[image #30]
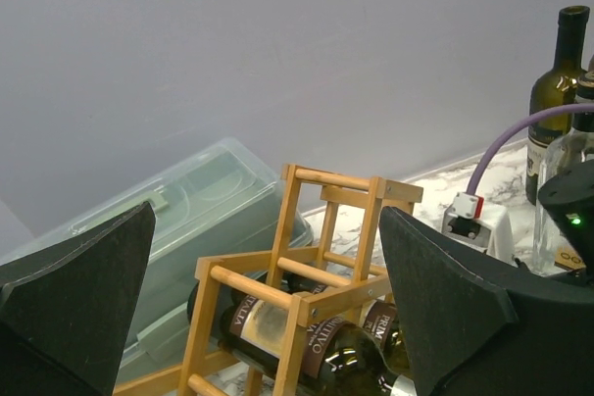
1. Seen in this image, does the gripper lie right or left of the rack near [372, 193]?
Left.
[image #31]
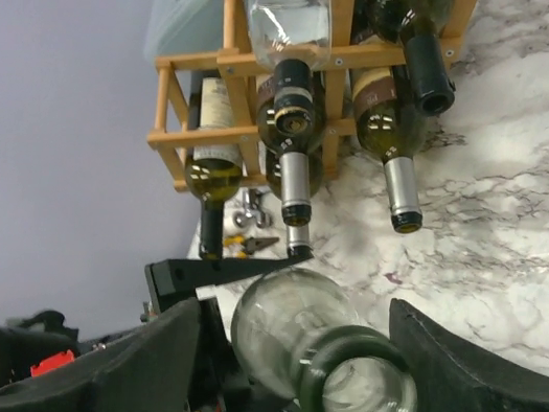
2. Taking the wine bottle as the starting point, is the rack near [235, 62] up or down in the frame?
Up.
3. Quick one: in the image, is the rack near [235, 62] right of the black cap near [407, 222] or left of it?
Left.
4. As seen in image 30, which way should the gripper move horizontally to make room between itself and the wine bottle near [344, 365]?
Left.
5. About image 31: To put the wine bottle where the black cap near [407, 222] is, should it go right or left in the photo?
Right.
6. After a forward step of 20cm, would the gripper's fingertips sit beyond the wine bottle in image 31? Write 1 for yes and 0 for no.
0
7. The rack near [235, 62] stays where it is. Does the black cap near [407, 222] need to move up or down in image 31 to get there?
Up.
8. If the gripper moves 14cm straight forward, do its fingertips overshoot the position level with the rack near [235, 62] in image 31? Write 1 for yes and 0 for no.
0
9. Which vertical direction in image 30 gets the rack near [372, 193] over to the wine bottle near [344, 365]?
Down.
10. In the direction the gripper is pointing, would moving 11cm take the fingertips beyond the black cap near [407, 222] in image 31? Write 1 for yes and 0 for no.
0
